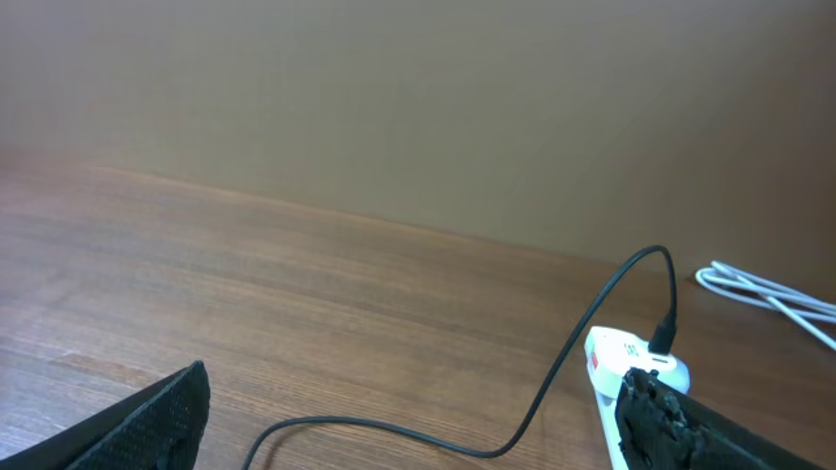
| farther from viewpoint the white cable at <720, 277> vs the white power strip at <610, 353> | The white cable. |
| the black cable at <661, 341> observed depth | 32.7 centimeters. |
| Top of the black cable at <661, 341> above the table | 8.9 centimeters. |
